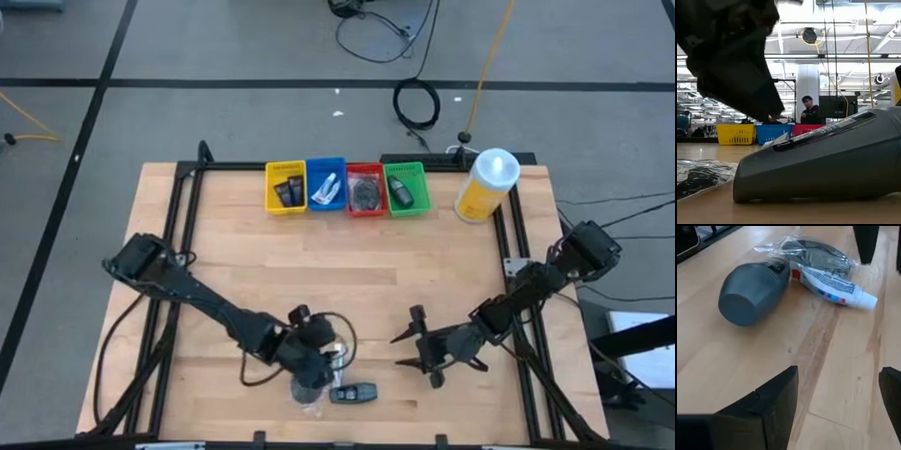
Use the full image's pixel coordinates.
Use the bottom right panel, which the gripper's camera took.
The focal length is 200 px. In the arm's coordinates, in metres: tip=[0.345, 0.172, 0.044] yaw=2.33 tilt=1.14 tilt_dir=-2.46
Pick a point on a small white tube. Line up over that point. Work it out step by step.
Small white tube: pixel (832, 286)
Going straight down, the gripper lands at: (822, 412)
Error right in the image: about 0.007 m
Error up in the image: about 0.124 m
Image right, in the arm's axes = (cos(yaw), sin(yaw)) = (cos(2.33), sin(2.33)) = (-0.688, 0.725)
Image up, in the arm's axes = (-sin(yaw), cos(yaw)) = (-0.725, -0.688)
Move = error right * image right + error up * image up = 0.007 * (-0.688, 0.725) + 0.124 * (-0.725, -0.688) = (-0.095, -0.080) m
Target = tip + move = (0.345, 0.172) + (-0.095, -0.080) = (0.250, 0.092) m
Length of the move = sqrt((-0.095)^2 + (-0.080)^2) = 0.124 m
Lined up before the move (within 0.02 m)? 0.124 >= 0.02, so no
